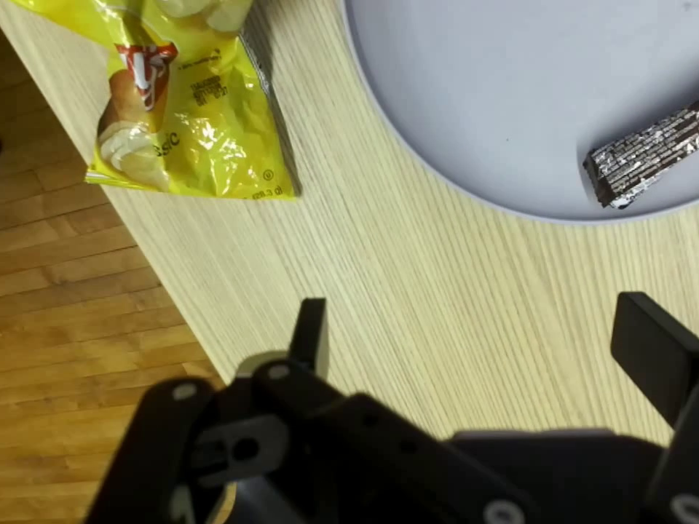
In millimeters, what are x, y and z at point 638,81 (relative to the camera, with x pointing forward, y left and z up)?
(275, -151, 95)

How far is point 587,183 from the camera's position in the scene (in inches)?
11.79

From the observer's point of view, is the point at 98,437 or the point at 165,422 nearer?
the point at 165,422

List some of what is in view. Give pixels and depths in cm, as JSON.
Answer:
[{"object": "grey plate", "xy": [453, 86], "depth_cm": 29.4}, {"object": "yellow chip bag", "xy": [198, 94], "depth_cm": 29.2}]

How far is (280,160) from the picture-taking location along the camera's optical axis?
326mm

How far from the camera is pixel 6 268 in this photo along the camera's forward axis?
5.228 ft

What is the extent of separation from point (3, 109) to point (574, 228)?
1.448 meters

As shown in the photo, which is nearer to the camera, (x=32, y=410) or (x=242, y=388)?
(x=242, y=388)

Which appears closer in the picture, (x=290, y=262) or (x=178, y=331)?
(x=290, y=262)

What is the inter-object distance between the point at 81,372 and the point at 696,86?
1.857 meters

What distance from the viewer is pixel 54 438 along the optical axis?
1.945 m

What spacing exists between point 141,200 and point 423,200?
0.206 m

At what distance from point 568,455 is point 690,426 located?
2.1 cm

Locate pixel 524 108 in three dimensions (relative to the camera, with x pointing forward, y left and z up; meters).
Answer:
(0.291, -0.097, 0.085)

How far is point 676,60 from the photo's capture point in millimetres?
267

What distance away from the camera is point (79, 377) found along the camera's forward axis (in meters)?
1.759

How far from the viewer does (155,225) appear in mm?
400

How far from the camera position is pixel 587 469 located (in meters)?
0.088
